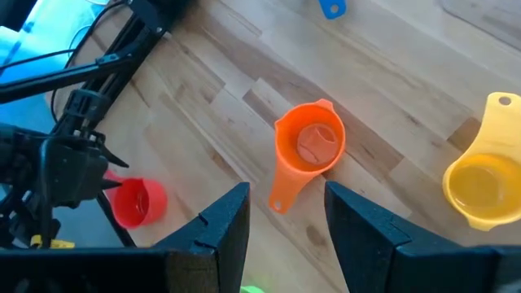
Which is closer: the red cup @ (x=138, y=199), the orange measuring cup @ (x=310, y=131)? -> orange measuring cup
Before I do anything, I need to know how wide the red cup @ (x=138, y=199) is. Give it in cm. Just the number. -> 9.2
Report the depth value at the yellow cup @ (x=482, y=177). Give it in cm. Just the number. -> 29.0
